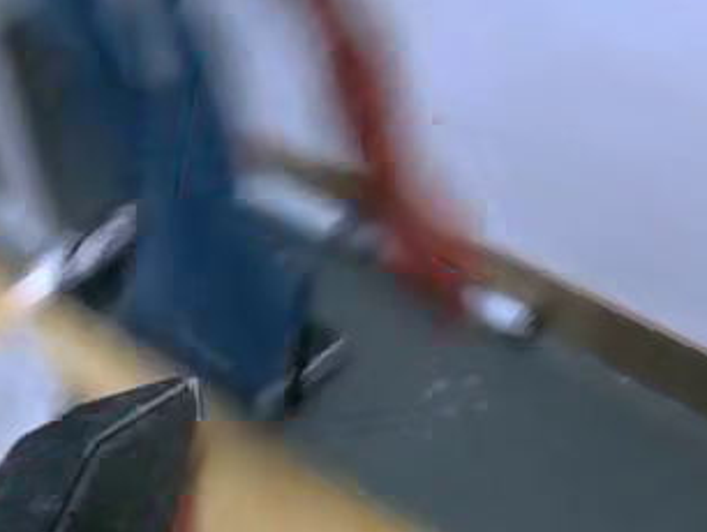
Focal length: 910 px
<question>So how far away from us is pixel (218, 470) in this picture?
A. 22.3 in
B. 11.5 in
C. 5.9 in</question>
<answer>B</answer>
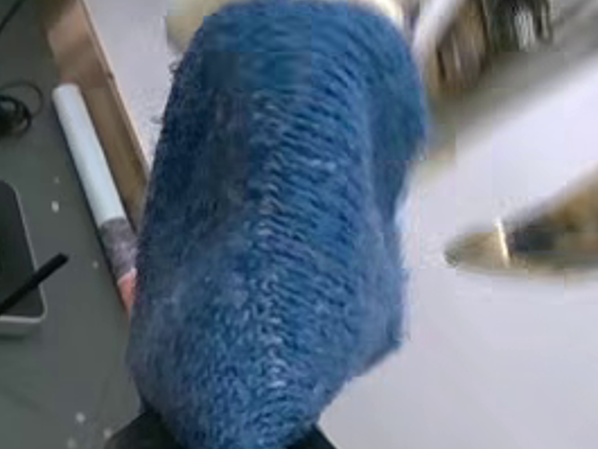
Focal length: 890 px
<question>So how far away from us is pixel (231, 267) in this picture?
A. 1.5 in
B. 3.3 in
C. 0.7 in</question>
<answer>B</answer>
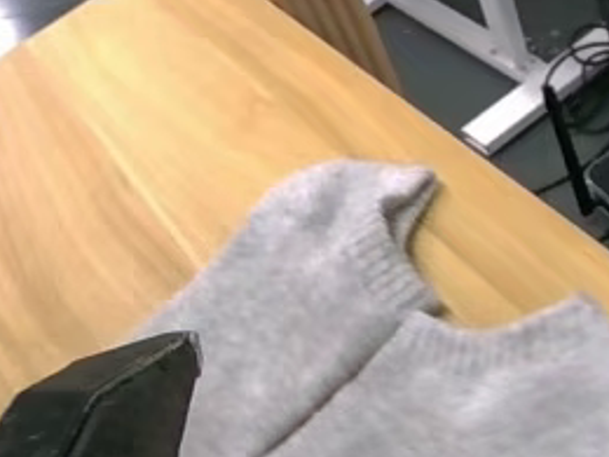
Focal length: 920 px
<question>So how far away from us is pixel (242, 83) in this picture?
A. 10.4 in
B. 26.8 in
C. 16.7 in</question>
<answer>C</answer>
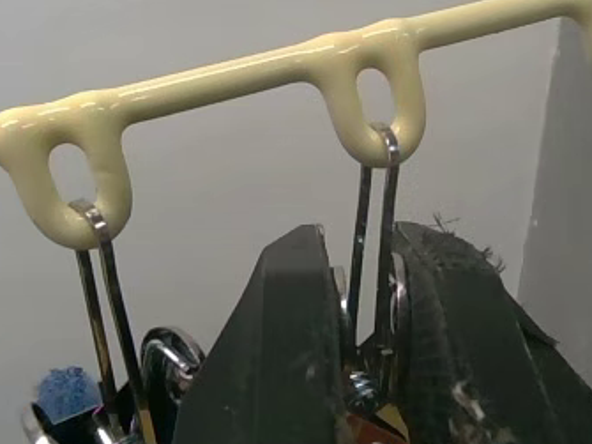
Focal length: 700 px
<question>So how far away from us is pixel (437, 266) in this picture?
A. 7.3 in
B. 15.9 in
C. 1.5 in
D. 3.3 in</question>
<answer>D</answer>
